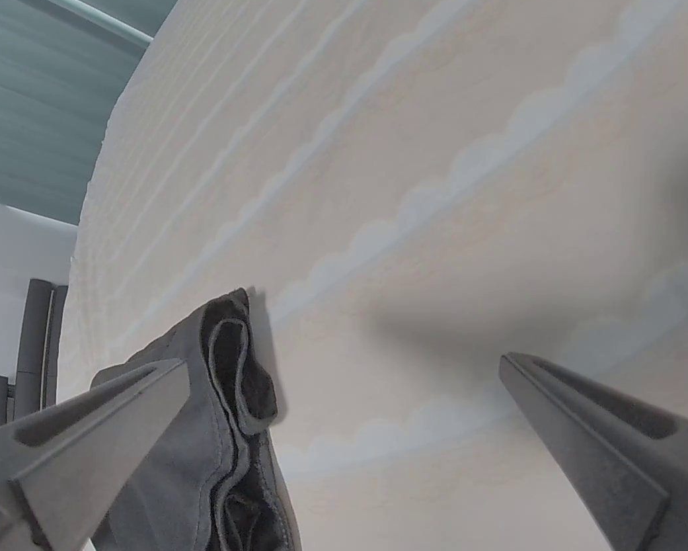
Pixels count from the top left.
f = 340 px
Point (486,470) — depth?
10.6 cm
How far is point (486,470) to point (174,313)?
26.2 cm
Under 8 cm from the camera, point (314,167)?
no
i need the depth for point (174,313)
28.2 cm
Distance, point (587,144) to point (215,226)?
24.2 cm
